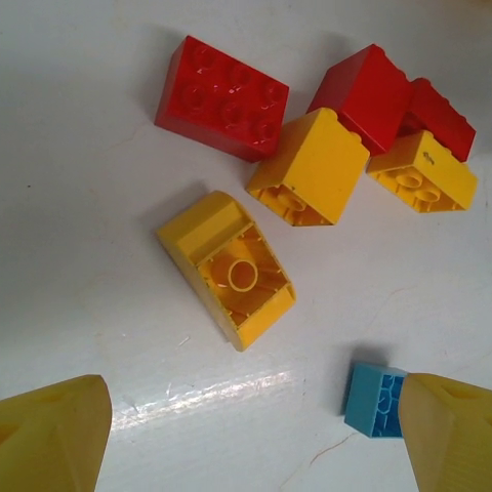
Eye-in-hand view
### Scanning the photo from the right edge inward, does the upturned yellow brick at 230,269 show up later than the blue brick at 375,402?
yes

### If a vertical line swept across the image from left to right, which would it hit last: the upturned yellow brick at 230,269 or the blue brick at 375,402?
the blue brick

### Suppose the wrist-camera picture is spun 180 degrees. Of the blue brick at 375,402 or the upturned yellow brick at 230,269, which ends up closer to the image's bottom?
the upturned yellow brick

